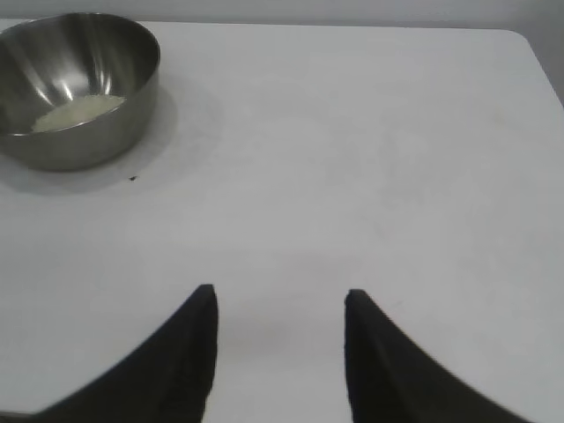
The range from the camera to pixel (108, 43) is 48 cm.
The segment joining pixel (206, 217) and pixel (155, 147) has a length of 11 cm.
The distance from the camera to pixel (206, 217) is 40 cm.
Comparing how far pixel (155, 147) and pixel (436, 318) are from the camera, the nearer is pixel (436, 318).
Pixel (180, 272) lies at roughly 37 cm from the camera.
Comparing how far pixel (372, 99) and pixel (156, 45) are from the camera, the nearer is pixel (156, 45).
The distance of pixel (372, 99) from pixel (108, 43) is about 29 cm.
